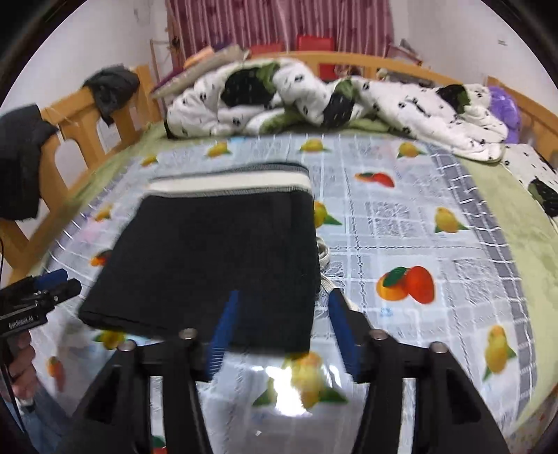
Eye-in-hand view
> Is the point at column 273, row 408 nearer the camera than the fruit-print cloth @ column 419, row 223 is?
yep
> Estimate depth: the light drawstring @ column 324, row 258. Reply in plain English.
Its depth is about 25.3cm.
> Which is nearest the camera out of the point at column 316, row 83 and the point at column 145, row 223? Reply in plain English.
The point at column 145, row 223 is nearer.
> what depth is the point at column 289, row 409 at
Reply in plain English.
Roughly 15.2cm from the viewpoint.
> Could you check which is nearer to the camera, the point at column 142, row 234 or the point at column 224, row 392? Reply in plain English.
Looks like the point at column 224, row 392.
> distance the light drawstring @ column 324, row 258 and the fruit-print cloth @ column 419, row 223
Reply in plain English.
Roughly 18.1cm in a straight line.
> What's the depth to the point at column 150, row 257? Reply in plain English.
It's about 24.3cm away.
> Could you tell me how far apart the point at column 224, row 392 and the point at column 273, row 408 really are? Reply in plain English.
roughly 5.0cm
